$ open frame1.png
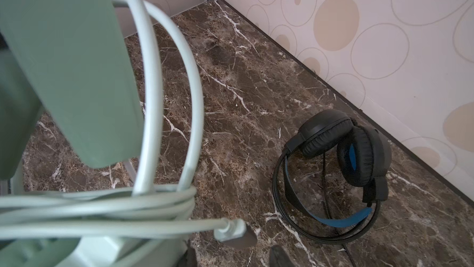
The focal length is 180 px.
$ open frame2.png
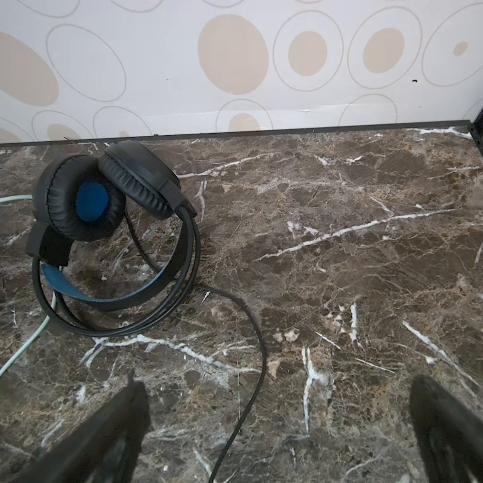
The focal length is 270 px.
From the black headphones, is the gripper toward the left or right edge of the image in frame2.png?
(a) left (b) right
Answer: (b)
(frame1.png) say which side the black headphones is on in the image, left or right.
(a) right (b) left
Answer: (a)
